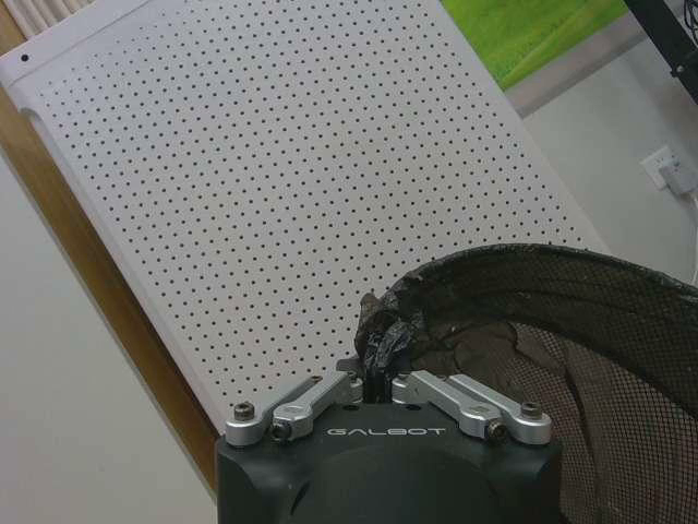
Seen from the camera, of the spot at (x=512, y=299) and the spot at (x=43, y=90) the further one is the spot at (x=43, y=90).
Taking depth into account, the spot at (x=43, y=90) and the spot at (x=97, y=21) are 10.9 cm apart.
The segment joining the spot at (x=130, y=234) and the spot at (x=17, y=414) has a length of 26.2 cm.
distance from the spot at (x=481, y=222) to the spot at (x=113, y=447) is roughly 52.7 cm
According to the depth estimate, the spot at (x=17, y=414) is 52.1 cm from the camera.
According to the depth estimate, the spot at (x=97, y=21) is 52.7 cm from the camera.
